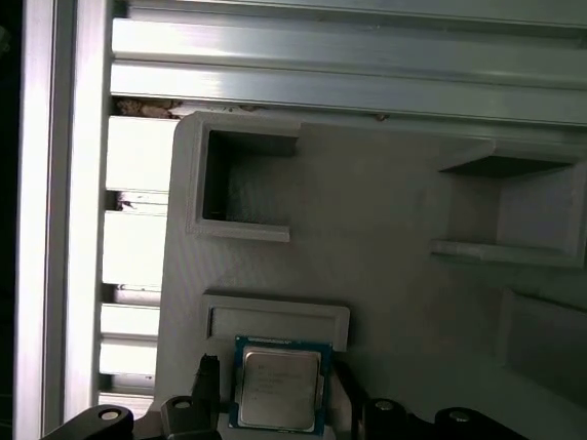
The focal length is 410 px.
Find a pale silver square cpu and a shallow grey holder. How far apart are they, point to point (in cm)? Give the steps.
Pale silver square cpu: pixel (277, 397), depth ≈ 15.5 cm
Shallow grey holder: pixel (519, 192), depth ≈ 15.2 cm
Difference in the image plane ≈ 12.1 cm
Depth difference = 15.5 - 15.2 = 0.3 cm
Straight-line distance = √(difference in the image plane² + depth difference²) = √(12.1² + 0.3²) = 12.1 cm
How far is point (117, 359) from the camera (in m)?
0.178
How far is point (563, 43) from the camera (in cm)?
16.8
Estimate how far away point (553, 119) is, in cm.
17.0
